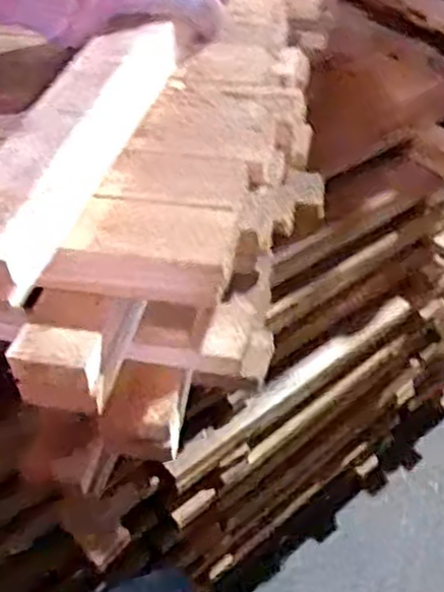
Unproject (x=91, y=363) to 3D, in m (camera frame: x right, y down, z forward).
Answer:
(-0.062, 0.032, 0.367)

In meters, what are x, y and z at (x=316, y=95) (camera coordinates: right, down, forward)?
(0.107, -0.226, 0.813)

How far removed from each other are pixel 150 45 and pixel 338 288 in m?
0.470

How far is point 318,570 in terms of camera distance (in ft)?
4.281

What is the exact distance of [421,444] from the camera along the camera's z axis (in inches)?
57.23

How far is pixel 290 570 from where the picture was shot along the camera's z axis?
1309 millimetres

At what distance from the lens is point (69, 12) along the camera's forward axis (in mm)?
448

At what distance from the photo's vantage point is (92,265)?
0.376m

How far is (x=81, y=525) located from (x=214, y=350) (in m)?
0.457

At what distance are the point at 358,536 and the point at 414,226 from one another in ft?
2.214

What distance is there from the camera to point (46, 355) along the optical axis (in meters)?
0.366

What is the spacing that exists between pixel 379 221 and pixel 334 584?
2.378 ft

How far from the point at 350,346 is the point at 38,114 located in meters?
0.616

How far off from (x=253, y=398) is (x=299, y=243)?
0.205 m

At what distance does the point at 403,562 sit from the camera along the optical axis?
131.2 cm

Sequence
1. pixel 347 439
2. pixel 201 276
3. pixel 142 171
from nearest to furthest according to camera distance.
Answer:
pixel 201 276 < pixel 142 171 < pixel 347 439

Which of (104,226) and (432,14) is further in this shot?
(432,14)

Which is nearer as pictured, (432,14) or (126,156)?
(126,156)

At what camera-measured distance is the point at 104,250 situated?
0.370 meters

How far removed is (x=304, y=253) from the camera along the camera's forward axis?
0.775 m

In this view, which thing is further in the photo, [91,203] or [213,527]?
[213,527]

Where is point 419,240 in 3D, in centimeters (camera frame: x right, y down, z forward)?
(25.3, -7.2, 92.9)

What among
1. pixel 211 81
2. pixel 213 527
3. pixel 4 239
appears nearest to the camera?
pixel 4 239
